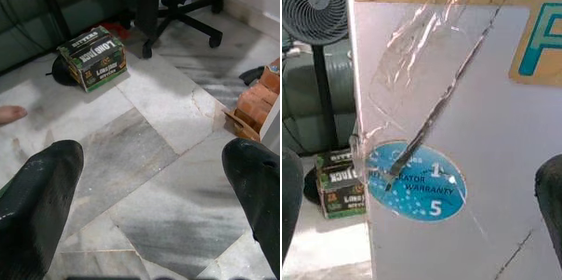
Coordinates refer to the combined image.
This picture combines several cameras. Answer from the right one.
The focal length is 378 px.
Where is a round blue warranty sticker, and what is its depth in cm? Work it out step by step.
Pixel: (418, 182)
Opposite edges: (368, 171), (466, 193)
Apparent size = √((466 − 368)² + (193 − 171)²) = 100 px
Physical size ≈ 7.4 cm
Distance = focal length × physical size / apparent size = 378 × 7.4 / 100 = 28.0 cm
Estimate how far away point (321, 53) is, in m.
1.20
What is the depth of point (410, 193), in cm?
28.9
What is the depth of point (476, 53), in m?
0.22
